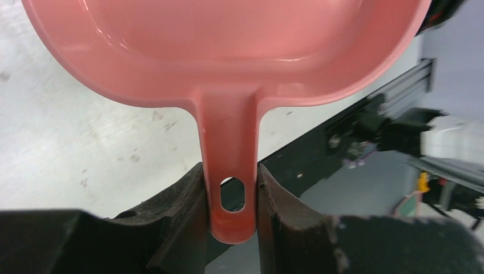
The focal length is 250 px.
Is the handle at x=227, y=119 small enough across to fit a 5.3 centimeters opening? Answer: Yep
what's the real distance the pink plastic dustpan at x=226, y=59 to the handle at x=227, y=119
In centimeters, please. No need to be exact. Answer: 3 centimeters
